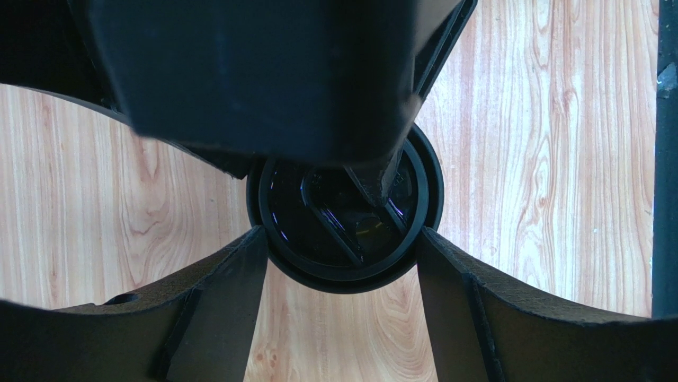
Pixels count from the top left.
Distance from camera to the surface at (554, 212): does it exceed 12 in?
no

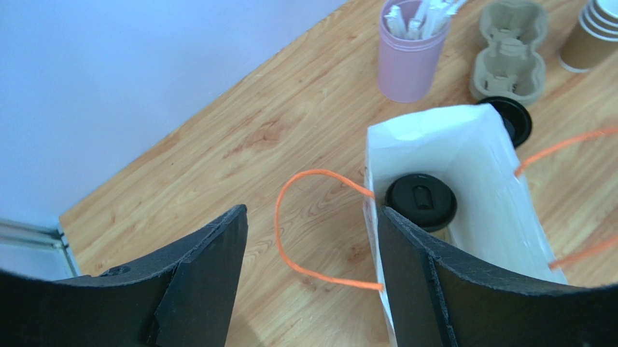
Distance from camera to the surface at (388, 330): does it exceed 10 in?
yes

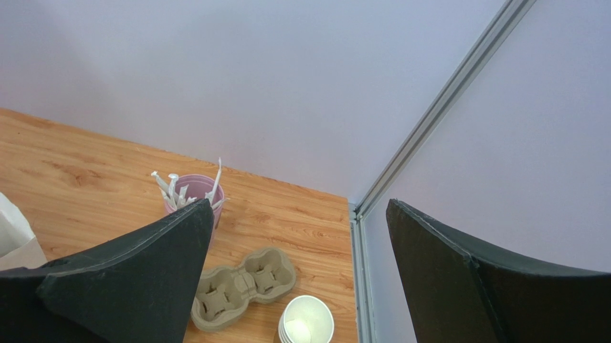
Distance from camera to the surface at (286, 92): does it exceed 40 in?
no

